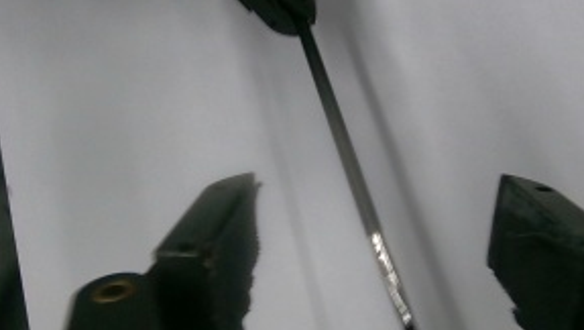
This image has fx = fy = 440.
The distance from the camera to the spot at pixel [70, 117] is 26.2cm.
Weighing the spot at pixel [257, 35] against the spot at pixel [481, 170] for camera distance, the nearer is the spot at pixel [481, 170].
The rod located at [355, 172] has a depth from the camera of 22.4cm.
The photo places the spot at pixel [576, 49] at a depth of 22.8cm.
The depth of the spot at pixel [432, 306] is 20.7cm.
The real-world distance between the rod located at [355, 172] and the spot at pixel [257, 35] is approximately 9.9cm.
